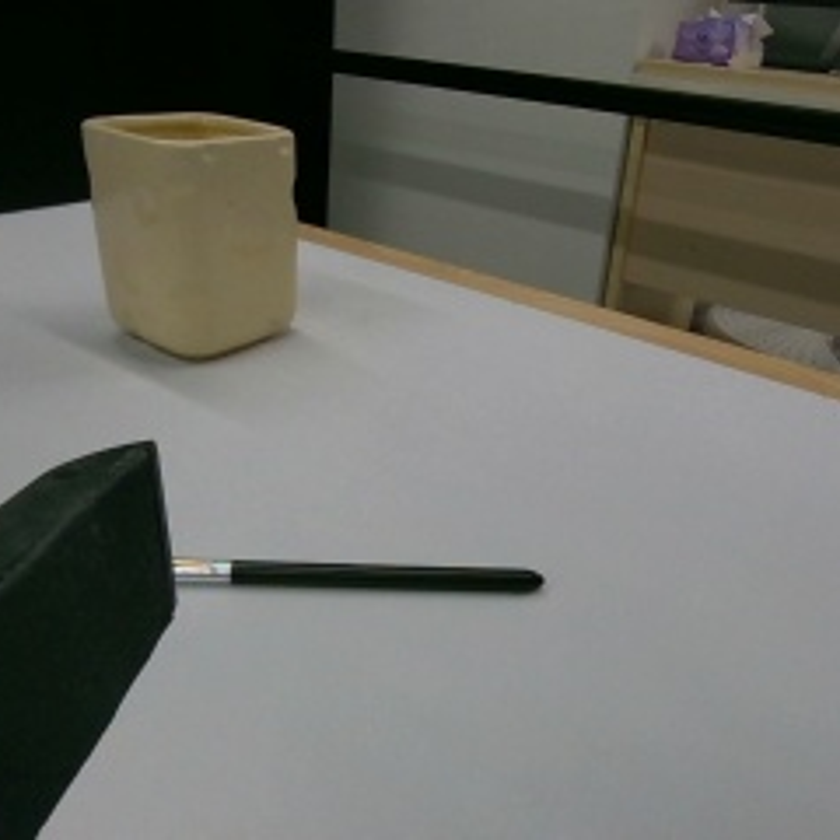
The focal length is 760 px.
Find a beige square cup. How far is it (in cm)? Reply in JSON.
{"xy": [190, 169], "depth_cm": 34.2}
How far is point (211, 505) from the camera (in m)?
0.28
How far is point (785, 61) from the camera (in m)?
1.49
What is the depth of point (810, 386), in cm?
47.4
